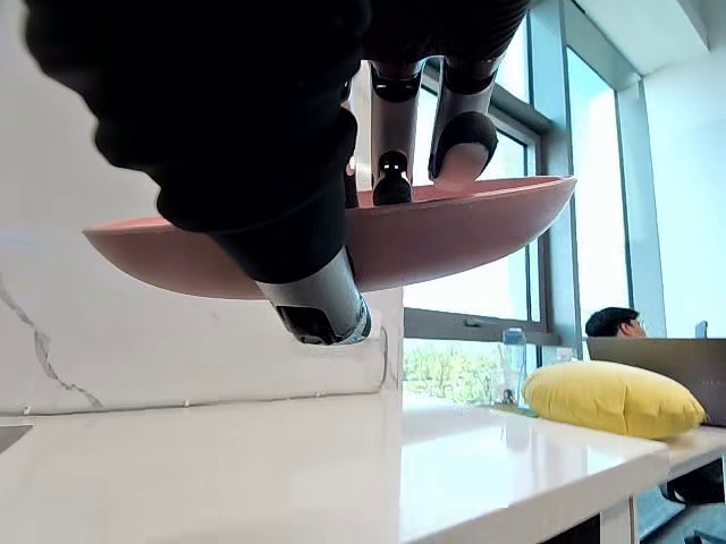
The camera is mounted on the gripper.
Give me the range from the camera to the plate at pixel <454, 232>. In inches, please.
~4 inches
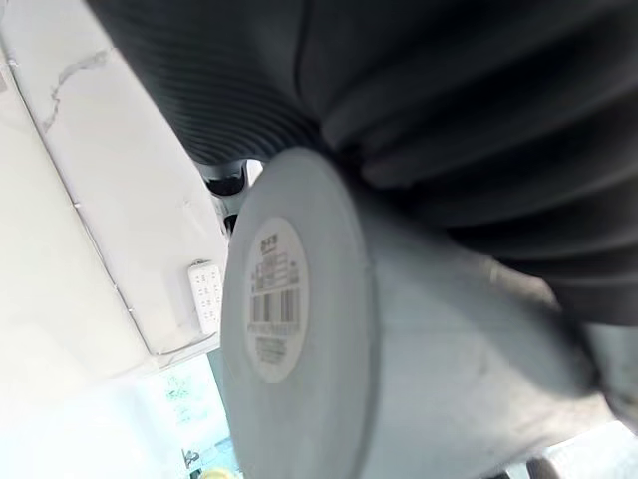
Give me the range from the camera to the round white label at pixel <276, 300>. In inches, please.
~3 inches
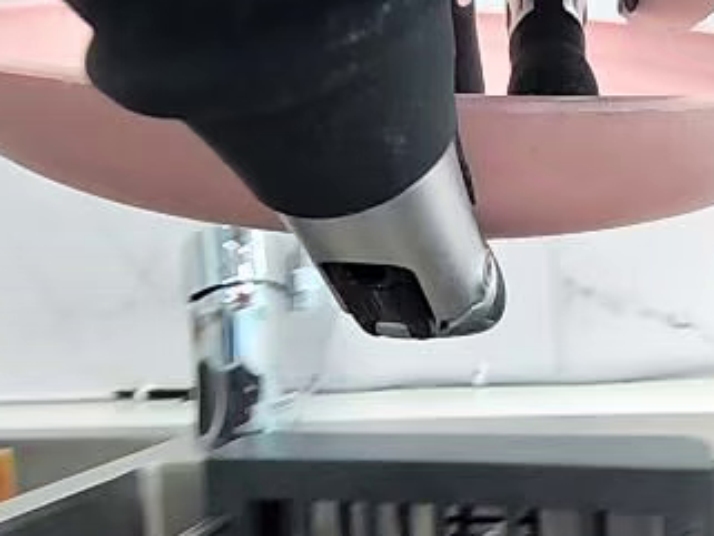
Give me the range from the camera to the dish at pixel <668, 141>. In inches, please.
~3 inches
